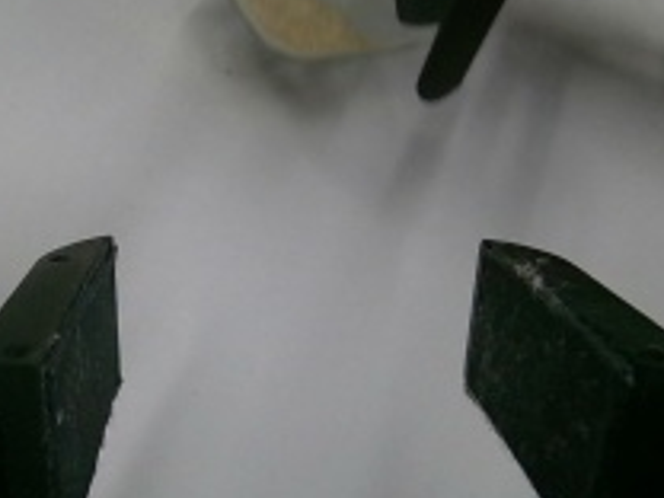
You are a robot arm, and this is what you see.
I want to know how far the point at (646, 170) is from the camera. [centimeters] Approximately 32.2 centimeters
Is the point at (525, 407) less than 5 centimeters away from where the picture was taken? No
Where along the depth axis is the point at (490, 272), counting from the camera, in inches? Approximately 4.1 inches
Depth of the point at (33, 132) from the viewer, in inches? Approximately 7.9 inches
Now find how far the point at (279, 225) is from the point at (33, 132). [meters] Approximately 0.081 meters
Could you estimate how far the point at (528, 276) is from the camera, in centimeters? Approximately 9.6 centimeters
